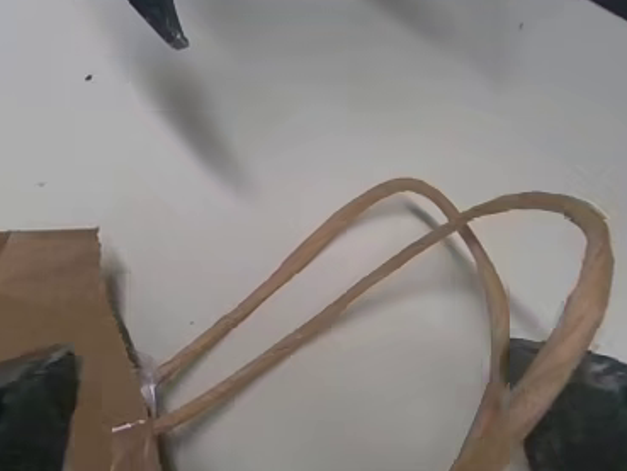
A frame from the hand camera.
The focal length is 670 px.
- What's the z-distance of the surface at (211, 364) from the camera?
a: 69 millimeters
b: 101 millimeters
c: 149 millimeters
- c
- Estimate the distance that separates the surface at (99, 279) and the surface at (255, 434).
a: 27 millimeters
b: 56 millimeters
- b
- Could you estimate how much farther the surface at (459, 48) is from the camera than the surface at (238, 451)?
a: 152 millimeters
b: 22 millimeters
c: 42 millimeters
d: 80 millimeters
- c
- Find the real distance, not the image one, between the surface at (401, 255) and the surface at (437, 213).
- 12 millimeters
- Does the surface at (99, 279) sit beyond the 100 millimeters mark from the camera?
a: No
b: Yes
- b
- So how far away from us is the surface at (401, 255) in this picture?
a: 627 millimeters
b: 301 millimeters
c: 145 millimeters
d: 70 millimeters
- c
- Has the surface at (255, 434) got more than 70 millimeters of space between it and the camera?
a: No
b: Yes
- b
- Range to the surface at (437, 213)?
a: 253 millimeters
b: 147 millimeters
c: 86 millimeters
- b
